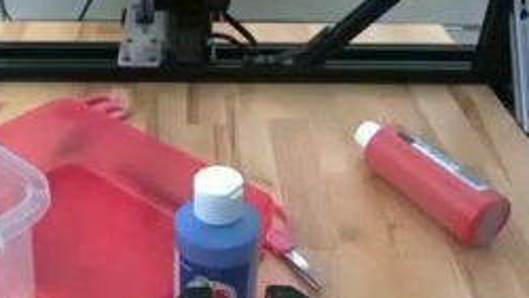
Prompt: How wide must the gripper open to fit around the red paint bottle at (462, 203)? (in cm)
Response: ~4.7 cm

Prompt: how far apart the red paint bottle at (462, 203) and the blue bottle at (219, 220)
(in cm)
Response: ~28.2 cm

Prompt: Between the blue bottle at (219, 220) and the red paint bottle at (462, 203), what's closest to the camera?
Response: the blue bottle

